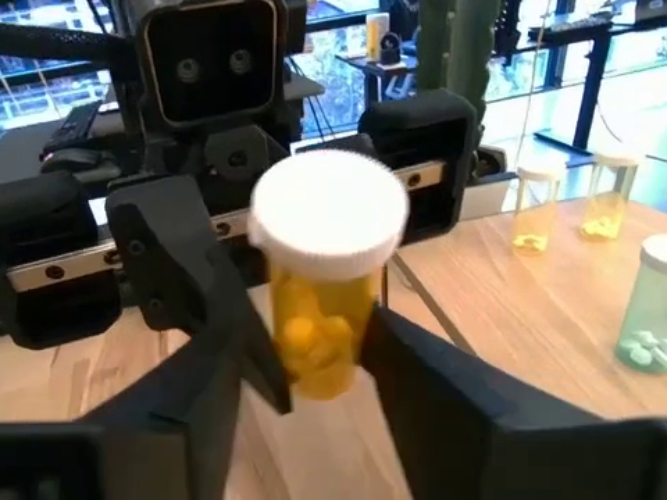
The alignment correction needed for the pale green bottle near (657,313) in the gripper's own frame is 16 centimetres right and 4 centimetres down.
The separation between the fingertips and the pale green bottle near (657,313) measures 19 centimetres.
